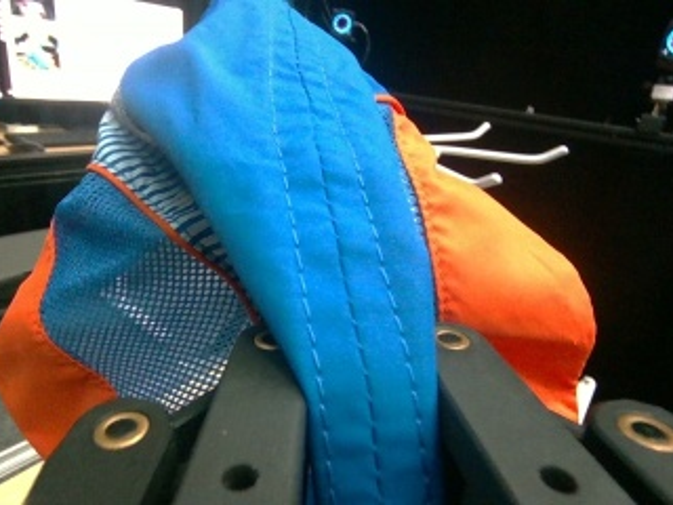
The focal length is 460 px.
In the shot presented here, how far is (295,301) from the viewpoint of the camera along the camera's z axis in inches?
2.80

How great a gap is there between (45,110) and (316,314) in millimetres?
1693

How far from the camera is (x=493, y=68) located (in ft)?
4.189

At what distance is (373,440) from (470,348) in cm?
2.5

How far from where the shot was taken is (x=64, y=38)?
1333 millimetres

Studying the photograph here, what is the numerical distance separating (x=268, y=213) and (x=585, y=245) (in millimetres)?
1288

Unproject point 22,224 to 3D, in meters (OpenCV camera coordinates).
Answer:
(-1.230, -0.111, 1.668)

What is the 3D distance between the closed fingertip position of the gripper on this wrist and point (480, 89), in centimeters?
134.4

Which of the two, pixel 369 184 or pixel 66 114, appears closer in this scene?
pixel 369 184

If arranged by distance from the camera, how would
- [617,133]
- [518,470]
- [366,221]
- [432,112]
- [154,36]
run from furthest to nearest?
1. [154,36]
2. [432,112]
3. [617,133]
4. [366,221]
5. [518,470]

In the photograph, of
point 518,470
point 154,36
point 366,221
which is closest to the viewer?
point 518,470

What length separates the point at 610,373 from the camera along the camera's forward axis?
4.047 feet

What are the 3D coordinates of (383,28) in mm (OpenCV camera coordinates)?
(141, -685, 1412)

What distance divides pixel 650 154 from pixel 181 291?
1.256m

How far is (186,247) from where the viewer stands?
93mm

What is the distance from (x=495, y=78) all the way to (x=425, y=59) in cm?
21.3

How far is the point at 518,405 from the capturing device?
6.7 cm

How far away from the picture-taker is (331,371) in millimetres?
69

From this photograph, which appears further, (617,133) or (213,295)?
(617,133)

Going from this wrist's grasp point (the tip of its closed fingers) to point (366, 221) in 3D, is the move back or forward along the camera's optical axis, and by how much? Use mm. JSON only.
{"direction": "back", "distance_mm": 37}

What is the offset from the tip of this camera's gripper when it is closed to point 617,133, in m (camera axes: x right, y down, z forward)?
(0.644, -0.281, 0.998)

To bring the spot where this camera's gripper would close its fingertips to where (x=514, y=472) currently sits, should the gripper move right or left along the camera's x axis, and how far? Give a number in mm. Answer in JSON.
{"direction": "right", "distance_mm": 22}

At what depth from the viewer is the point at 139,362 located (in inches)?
3.71

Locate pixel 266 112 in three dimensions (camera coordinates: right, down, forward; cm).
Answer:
(-1.3, -2.5, 8.2)

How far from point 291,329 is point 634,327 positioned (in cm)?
133.7

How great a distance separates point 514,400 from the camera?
68mm
